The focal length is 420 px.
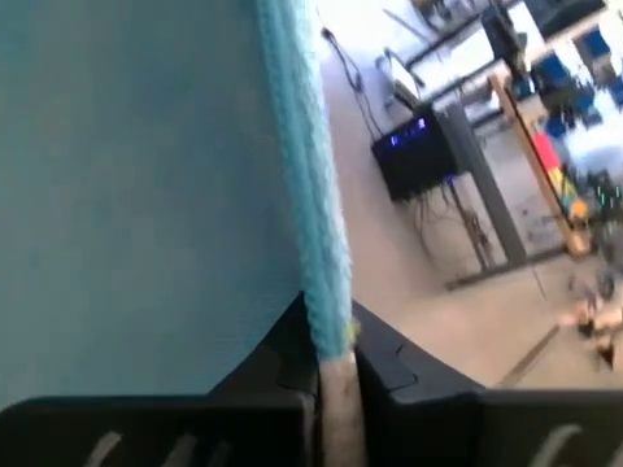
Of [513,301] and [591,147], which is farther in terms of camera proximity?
[513,301]

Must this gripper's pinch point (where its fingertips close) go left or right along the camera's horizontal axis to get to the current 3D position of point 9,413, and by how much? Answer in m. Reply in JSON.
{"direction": "left", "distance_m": 0.028}

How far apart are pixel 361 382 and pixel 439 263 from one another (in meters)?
3.23

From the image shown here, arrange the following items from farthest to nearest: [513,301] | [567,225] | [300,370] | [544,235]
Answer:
[513,301], [544,235], [567,225], [300,370]

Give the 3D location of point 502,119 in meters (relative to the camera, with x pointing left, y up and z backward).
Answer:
(-1.300, 0.776, -2.960)

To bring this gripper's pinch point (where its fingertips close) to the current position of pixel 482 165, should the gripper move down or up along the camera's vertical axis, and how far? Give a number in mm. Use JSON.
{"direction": "up", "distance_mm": 480}

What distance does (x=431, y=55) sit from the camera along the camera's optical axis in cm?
400.2

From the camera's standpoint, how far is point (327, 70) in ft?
10.30

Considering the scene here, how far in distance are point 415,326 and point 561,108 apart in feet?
6.33

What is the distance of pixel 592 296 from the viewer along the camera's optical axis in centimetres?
419.9

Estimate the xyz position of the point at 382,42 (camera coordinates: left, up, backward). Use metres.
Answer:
(-0.680, 1.873, -4.162)

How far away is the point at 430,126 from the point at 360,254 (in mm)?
1193

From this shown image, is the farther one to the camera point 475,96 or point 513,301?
point 513,301

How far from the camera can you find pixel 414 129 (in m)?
3.08

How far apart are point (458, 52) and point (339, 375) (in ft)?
14.14

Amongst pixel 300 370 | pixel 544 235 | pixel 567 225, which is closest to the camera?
pixel 300 370

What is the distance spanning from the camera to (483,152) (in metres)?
2.99

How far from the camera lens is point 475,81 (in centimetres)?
332.2

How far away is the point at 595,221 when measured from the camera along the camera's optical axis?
316.1 centimetres

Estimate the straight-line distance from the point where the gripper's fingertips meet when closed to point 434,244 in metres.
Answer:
3.26

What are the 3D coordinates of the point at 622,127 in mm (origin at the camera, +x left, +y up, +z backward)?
(-2323, 794, -3298)

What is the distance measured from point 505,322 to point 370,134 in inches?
76.92

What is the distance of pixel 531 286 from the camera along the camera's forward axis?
4544 millimetres

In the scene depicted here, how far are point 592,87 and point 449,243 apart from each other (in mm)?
1499

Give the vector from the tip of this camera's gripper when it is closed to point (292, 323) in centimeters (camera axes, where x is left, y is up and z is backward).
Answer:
(0.7, 0.1, 2.8)

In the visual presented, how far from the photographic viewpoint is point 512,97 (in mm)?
2817
